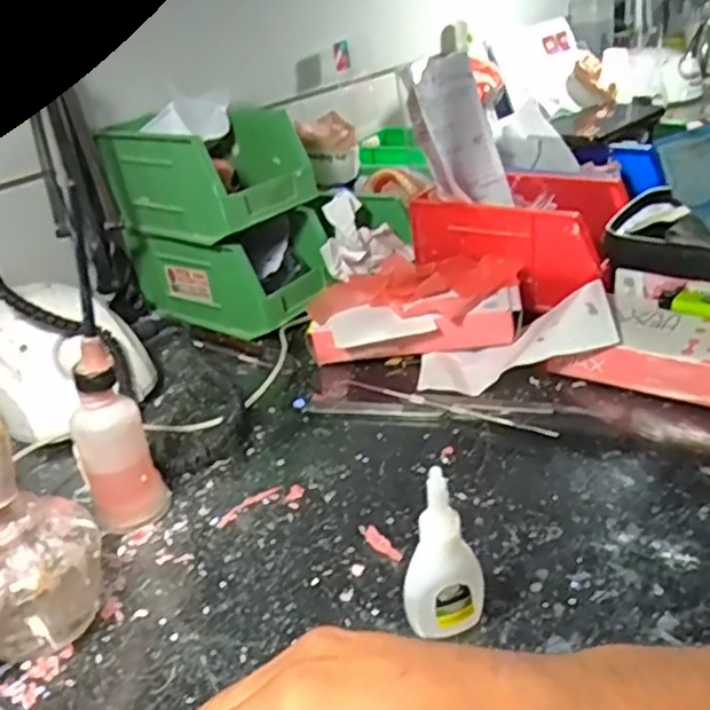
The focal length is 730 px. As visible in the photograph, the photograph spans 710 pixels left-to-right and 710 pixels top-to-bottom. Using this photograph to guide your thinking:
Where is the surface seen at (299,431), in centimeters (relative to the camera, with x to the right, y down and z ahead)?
(-3.8, 5.1, 49.3)

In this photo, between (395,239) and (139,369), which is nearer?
(139,369)

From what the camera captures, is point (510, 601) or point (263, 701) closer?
point (263, 701)

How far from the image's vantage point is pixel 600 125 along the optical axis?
897 millimetres

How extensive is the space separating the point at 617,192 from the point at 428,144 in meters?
0.164

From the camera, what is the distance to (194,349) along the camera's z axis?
2.001ft

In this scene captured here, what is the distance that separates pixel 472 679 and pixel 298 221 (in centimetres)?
49.7

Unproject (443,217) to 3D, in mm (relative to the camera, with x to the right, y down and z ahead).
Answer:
(75, -116, 613)

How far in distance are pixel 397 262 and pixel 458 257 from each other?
8.0 cm

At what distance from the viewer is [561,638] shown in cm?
32.0

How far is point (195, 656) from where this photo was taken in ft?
1.110

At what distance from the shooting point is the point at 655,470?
41.2 centimetres

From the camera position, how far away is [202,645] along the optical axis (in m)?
0.343

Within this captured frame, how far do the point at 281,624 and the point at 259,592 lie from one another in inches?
1.02

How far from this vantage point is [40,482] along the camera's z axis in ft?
1.544

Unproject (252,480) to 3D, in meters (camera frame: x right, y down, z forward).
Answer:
(-0.063, 0.077, 0.450)

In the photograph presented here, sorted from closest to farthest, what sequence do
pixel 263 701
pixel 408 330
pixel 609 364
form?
pixel 263 701
pixel 609 364
pixel 408 330

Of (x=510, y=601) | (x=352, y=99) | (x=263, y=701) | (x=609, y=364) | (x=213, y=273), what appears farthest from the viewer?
(x=352, y=99)

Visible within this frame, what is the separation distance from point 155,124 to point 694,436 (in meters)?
0.519

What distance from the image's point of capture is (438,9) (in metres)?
1.255

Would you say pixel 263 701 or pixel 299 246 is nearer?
pixel 263 701

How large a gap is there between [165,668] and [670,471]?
0.285 m

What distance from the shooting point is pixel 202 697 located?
12.49 inches
